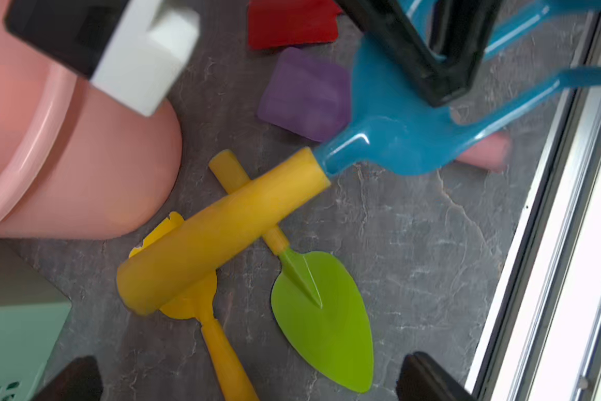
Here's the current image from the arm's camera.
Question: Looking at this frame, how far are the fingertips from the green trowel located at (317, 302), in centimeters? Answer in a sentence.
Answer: The distance separating the green trowel located at (317, 302) from the fingertips is 20.9 centimeters.

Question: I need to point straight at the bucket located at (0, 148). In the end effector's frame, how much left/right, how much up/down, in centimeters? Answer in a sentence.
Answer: The in-plane displacement from the gripper axis to the bucket located at (0, 148) amounts to 24.4 centimeters left and 4.6 centimeters down.

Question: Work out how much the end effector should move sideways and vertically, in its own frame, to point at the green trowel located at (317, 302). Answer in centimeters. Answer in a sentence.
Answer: To center the green trowel located at (317, 302) on the tool axis, the gripper moves 5.7 centimeters right and 13.2 centimeters down.

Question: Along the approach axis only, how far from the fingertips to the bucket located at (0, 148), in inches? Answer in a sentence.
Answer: The remaining forward travel before the fingers are even with the bucket located at (0, 148) is 10.0 inches.

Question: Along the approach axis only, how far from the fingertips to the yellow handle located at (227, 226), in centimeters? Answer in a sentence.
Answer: The forward distance from the fingertips along the gripper's pointing direction to the yellow handle located at (227, 226) is 5.4 centimeters.

